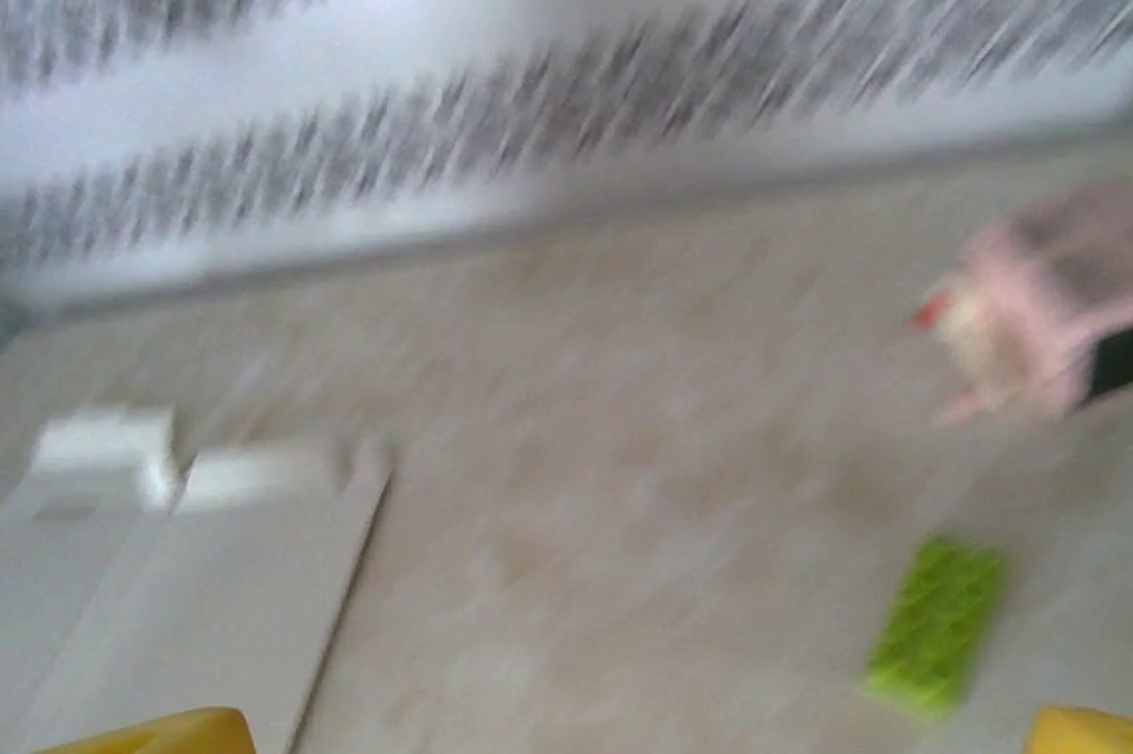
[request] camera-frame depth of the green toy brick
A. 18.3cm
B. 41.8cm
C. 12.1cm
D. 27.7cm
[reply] D. 27.7cm
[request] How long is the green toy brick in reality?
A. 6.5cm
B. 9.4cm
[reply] A. 6.5cm
